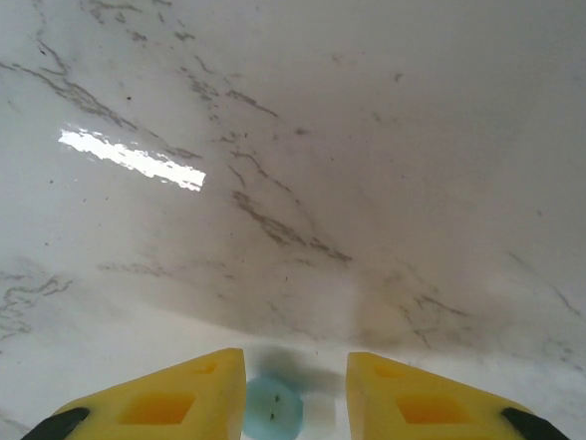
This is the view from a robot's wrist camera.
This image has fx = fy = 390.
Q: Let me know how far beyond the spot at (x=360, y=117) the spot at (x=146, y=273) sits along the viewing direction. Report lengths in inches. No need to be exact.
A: I'd say 1 inch.
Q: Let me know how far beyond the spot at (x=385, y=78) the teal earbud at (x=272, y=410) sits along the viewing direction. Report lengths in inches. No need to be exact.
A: I'd say 1 inch.
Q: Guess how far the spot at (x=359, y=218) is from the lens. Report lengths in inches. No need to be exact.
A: Somewhere near 3 inches.
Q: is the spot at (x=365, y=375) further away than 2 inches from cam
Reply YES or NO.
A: YES
